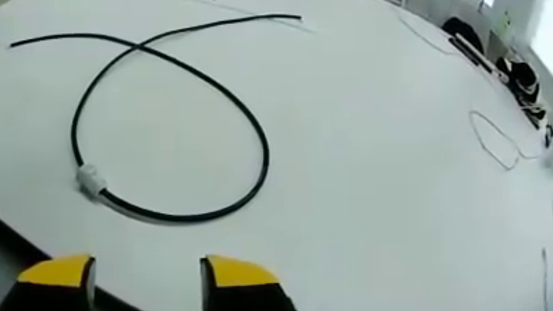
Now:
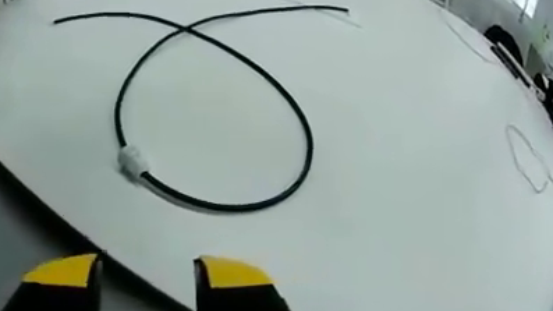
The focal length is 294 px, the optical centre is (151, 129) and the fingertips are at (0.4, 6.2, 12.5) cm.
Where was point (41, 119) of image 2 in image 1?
[0, 143]
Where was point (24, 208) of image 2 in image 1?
out of view
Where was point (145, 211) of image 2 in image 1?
[105, 227]
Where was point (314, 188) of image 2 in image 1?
[271, 193]
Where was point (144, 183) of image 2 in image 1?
[103, 200]
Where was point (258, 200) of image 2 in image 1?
[215, 208]
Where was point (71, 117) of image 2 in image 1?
[29, 140]
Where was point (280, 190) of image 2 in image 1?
[238, 197]
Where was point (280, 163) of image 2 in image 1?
[235, 172]
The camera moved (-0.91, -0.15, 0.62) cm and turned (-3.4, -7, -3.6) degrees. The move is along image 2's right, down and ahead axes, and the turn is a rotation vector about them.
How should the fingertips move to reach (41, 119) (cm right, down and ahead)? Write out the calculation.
Match in image 1: (0, 143)
Lens distortion: too large to triangulate
Depth ≈ 33.6 cm
Right of the camera ≈ -13.3 cm
Down from the camera ≈ -1.3 cm
From the fingertips = (right, down, depth) − fingertips = (-13.3, -1.3, 33.6) − (0.4, 6.2, 12.5) = (-13.7, -7.5, 21.1) cm
Between the fingers? no
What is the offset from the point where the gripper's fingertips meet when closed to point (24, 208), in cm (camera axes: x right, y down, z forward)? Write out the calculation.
Match in image 1: out of view, so can't triangulate
Depth ≈ 25.9 cm
Right of the camera ≈ -12.3 cm
Down from the camera ≈ 7.6 cm
From the fingertips = (right, down, depth) − fingertips = (-12.3, 7.6, 25.9) − (0.4, 6.2, 12.5) = (-12.7, 1.4, 13.4) cm
Between the fingers? no
